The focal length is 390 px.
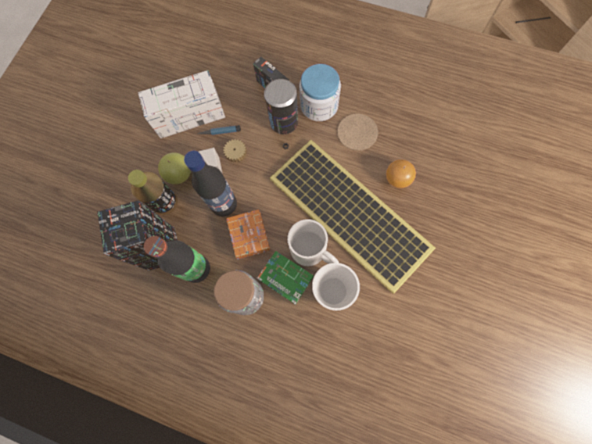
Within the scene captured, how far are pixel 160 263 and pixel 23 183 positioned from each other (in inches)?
18.93

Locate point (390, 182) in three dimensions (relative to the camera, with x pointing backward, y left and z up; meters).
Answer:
(-0.822, -0.201, 0.084)

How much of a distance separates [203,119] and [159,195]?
22.9 cm

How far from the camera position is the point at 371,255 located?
2.613ft

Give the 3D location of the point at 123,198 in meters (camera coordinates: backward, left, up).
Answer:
(-0.865, 0.384, 0.051)

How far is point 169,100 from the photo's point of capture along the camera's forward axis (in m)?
0.822

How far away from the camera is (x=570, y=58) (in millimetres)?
922

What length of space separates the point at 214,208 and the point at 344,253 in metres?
0.285

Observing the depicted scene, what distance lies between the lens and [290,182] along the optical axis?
2.765 feet

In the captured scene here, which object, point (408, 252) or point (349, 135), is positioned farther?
point (349, 135)

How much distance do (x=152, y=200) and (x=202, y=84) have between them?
0.276 m

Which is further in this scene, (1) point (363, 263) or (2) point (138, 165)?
(2) point (138, 165)

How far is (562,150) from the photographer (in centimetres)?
85.9

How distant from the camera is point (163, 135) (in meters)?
0.895

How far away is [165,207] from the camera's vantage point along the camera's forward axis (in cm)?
81.6

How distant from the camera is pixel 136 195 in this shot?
0.748 m

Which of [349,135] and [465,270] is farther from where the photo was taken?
[349,135]
